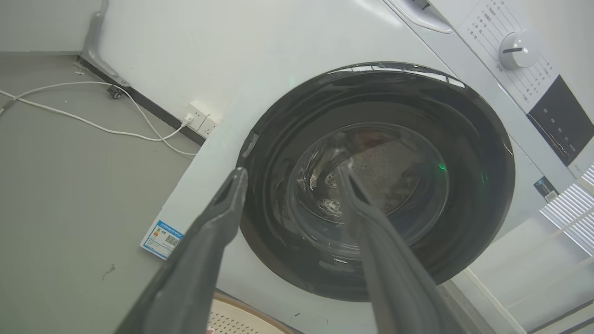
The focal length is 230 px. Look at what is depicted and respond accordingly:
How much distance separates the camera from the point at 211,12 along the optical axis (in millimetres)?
872

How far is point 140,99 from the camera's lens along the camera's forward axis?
1.07 meters

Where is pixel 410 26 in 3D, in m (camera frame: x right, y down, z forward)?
(0.174, -0.205, 0.341)

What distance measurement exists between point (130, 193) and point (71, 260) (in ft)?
0.83

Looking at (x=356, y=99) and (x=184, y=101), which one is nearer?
(x=356, y=99)

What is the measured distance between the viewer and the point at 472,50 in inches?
13.95

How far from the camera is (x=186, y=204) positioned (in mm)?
501

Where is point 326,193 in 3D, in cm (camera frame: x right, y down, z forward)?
(6.6, 7.2, 50.8)

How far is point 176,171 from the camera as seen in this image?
2.971 ft

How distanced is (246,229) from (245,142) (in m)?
0.19

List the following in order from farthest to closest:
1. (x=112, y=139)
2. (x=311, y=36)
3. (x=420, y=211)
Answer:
(x=112, y=139)
(x=420, y=211)
(x=311, y=36)

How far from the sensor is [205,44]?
933 mm

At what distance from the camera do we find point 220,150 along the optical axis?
435 millimetres

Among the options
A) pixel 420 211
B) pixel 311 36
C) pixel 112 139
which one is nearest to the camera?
pixel 311 36

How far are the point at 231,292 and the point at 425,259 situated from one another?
19.74 inches

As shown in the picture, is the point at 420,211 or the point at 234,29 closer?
the point at 420,211

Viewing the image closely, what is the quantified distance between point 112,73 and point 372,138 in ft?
3.87

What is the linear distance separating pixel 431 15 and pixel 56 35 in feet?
4.06

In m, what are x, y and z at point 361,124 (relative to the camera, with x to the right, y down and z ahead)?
(0.115, -0.065, 0.402)

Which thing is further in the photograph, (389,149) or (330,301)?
(330,301)

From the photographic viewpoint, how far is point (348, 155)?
0.46 m

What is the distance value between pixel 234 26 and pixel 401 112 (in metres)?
0.81

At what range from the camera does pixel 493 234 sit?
1.371ft
